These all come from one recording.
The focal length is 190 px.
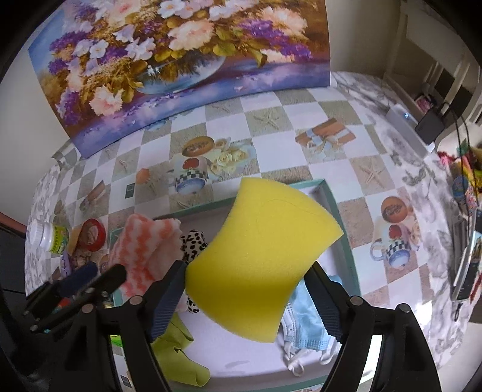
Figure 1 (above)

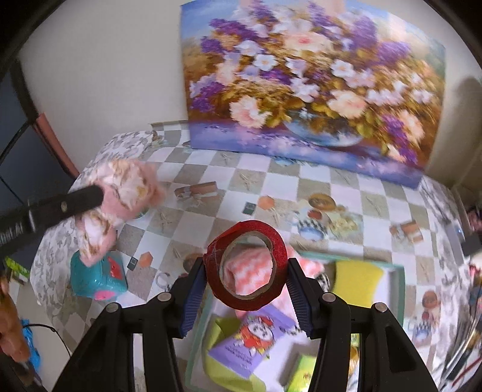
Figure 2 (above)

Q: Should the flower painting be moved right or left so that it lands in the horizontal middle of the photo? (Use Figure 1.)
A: right
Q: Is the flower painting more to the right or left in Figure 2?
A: right
